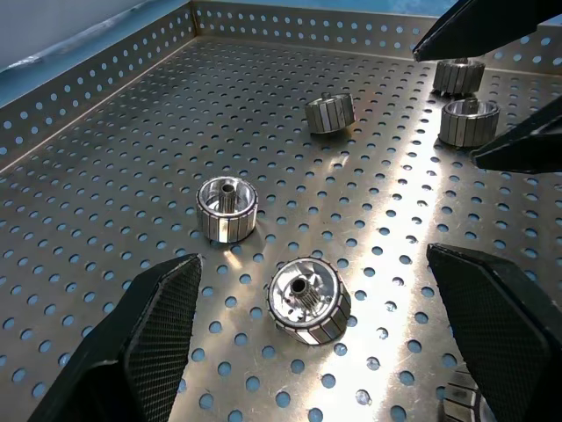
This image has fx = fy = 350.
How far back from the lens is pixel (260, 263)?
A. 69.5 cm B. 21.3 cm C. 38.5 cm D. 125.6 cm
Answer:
B
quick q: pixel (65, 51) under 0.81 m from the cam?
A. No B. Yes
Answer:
B
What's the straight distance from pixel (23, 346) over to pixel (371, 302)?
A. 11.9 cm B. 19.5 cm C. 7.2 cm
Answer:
B
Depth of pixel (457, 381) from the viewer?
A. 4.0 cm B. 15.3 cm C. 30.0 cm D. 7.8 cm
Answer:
B
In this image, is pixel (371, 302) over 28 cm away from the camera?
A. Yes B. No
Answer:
B
